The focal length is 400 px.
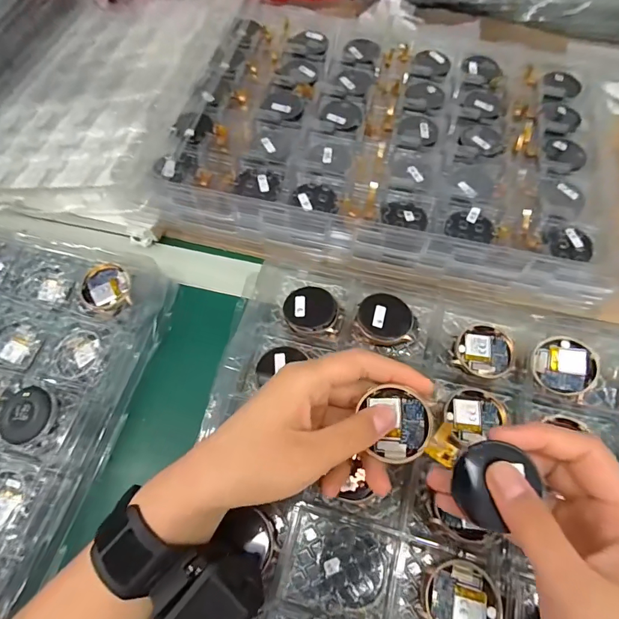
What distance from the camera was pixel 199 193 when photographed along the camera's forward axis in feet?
1.17

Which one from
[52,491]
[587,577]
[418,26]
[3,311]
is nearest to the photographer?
[587,577]

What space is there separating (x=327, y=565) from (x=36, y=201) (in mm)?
380

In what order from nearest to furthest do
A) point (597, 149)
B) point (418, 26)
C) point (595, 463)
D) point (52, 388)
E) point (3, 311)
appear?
point (595, 463), point (52, 388), point (3, 311), point (597, 149), point (418, 26)

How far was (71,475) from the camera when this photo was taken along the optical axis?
0.935ft

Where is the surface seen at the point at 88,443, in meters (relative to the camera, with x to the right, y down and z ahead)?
(-0.166, 0.101, 0.299)

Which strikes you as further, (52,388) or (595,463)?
(52,388)

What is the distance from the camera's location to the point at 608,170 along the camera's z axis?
1.248 ft

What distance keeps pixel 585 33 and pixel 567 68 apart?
17.0 centimetres

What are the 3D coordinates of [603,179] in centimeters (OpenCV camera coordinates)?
(27.9, -12.4, 37.8)

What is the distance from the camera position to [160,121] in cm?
38.6

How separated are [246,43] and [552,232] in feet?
1.23

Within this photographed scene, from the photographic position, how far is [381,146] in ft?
1.30

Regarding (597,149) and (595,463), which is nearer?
(595,463)

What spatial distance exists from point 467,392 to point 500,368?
3.3 cm

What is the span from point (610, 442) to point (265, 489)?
252 millimetres

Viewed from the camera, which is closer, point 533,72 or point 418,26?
point 533,72

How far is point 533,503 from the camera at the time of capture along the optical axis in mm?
180

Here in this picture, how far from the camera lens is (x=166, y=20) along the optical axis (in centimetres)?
46.6

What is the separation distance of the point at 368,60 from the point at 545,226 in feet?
0.88

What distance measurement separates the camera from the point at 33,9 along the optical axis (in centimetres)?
51.2

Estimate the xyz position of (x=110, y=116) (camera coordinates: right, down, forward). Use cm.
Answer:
(-20.0, -19.4, 39.9)

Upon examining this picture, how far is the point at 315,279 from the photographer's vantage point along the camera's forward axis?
360 mm
